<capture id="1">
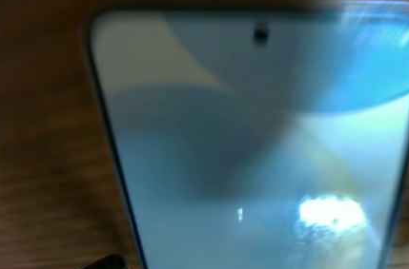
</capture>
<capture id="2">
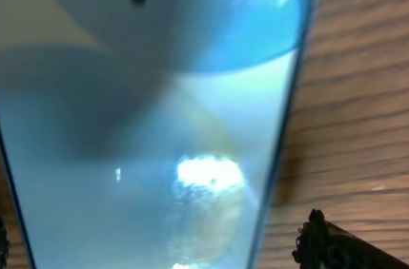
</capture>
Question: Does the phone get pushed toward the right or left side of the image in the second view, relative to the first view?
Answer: left

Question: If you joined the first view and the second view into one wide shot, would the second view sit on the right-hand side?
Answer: yes

